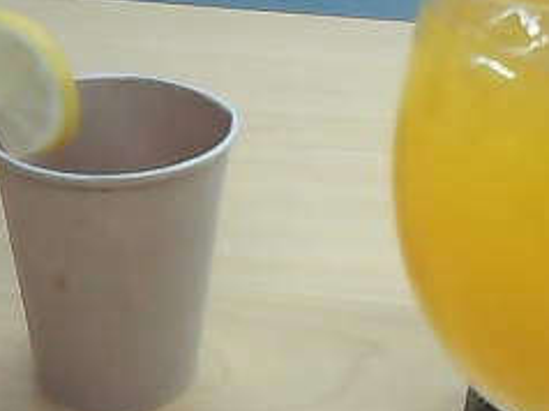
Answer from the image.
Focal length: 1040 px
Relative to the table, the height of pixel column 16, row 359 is 0 mm.
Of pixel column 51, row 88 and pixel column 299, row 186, pixel column 51, row 88 is higher.
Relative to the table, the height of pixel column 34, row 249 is 64 mm.
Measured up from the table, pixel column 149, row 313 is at 43 mm.
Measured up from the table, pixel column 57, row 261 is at 63 mm.
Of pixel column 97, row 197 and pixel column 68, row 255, pixel column 68, row 255 is lower.
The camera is 233 mm above the table.
